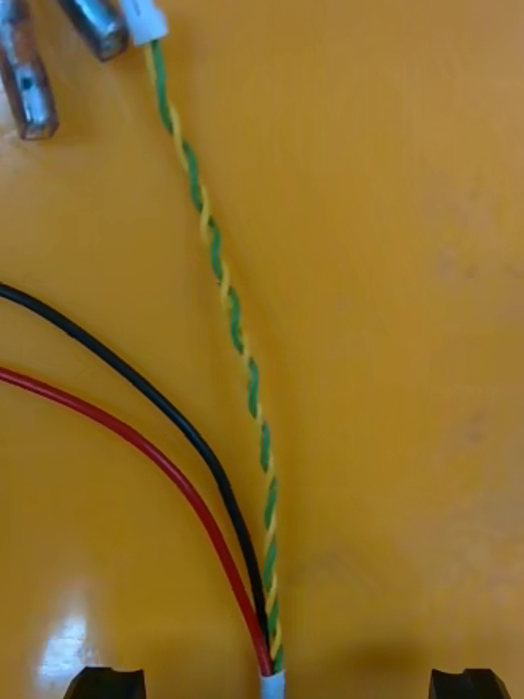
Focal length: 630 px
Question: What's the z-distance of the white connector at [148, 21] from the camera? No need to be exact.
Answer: 3 in

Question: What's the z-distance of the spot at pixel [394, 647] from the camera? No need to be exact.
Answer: 4 in

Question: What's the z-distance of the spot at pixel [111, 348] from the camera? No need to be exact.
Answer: 4 in

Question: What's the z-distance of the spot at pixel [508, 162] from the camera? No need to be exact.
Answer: 3 in

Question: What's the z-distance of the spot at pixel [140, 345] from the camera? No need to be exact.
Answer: 4 in

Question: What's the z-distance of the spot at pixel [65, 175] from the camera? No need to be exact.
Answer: 4 in

